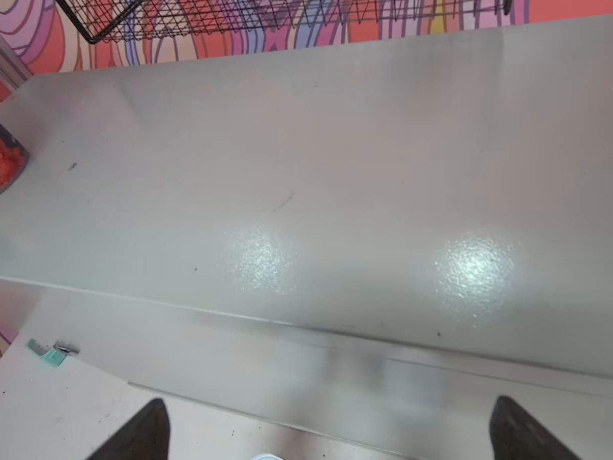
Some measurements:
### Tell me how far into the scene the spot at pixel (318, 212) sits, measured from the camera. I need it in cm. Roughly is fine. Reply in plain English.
The spot at pixel (318, 212) sits 17 centimetres from the camera.

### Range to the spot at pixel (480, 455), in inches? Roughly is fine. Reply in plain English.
The range from the camera to the spot at pixel (480, 455) is 10 inches.

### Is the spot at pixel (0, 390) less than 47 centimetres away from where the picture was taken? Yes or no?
No

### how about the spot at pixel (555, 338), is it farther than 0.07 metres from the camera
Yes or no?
Yes

